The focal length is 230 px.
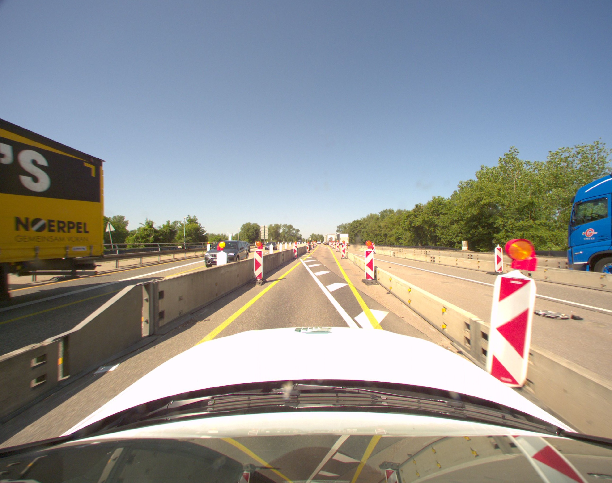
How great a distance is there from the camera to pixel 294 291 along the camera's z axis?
7.04 m

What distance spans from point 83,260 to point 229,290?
4764mm

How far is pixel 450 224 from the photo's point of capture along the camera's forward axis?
3694 cm

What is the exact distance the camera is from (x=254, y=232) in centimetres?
7363

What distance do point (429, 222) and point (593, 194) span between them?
33988 millimetres

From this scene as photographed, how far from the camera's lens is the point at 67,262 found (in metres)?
6.64

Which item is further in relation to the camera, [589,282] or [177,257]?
[177,257]

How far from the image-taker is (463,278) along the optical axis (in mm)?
8803

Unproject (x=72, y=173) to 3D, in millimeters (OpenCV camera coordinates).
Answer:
(-6457, -1794, 6222)

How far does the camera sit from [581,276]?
7.22 m

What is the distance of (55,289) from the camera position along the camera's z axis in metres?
5.85

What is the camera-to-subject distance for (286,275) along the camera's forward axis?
10.5 m

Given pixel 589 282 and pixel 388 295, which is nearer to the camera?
pixel 388 295

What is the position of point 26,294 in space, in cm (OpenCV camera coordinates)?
(-645, 121, 520)

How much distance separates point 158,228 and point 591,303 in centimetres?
3126

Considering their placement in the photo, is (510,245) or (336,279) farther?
(510,245)

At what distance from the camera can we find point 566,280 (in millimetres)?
7604

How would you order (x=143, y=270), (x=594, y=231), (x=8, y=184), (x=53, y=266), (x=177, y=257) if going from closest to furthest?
1. (x=8, y=184)
2. (x=53, y=266)
3. (x=594, y=231)
4. (x=143, y=270)
5. (x=177, y=257)

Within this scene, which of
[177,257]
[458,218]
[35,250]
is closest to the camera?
[35,250]

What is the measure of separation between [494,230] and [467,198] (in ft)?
16.2

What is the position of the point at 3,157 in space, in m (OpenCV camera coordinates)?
(-6.30, -1.69, 4.71)

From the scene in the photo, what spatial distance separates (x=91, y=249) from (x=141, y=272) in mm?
5591

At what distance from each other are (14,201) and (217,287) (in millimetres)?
4537
